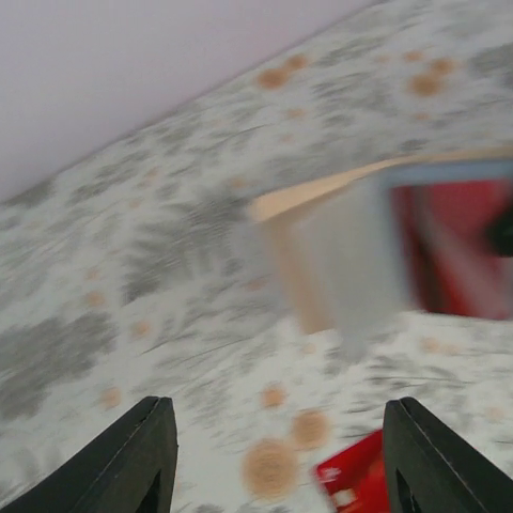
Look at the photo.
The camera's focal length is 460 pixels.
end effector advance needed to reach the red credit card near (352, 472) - 0.17 m
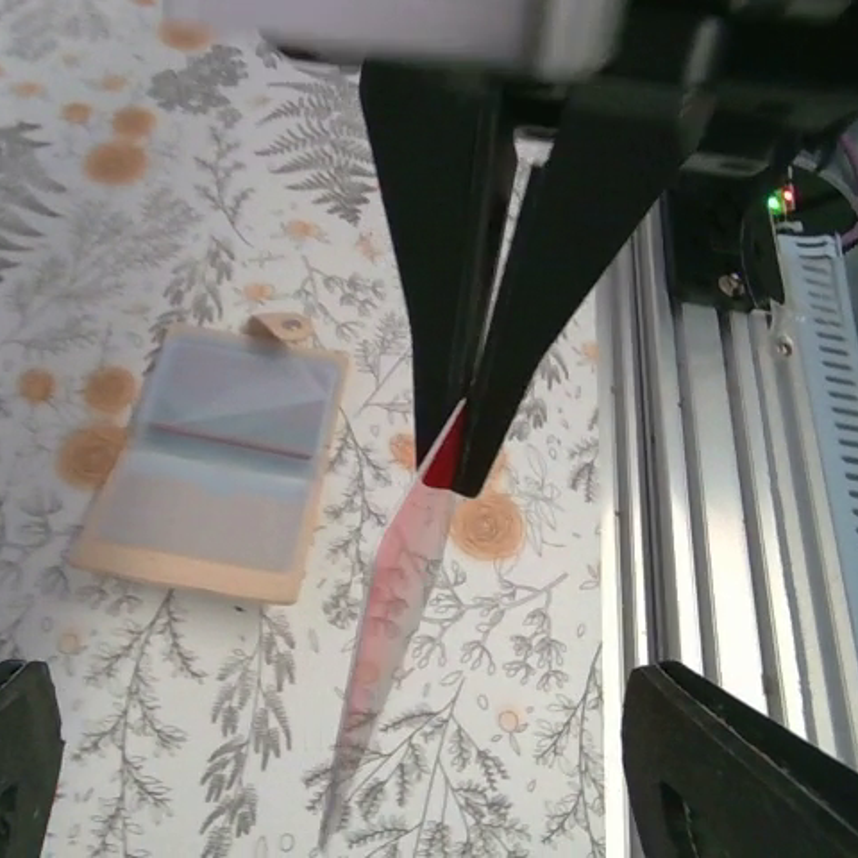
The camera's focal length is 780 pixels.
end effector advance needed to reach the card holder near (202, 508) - 0.26 m
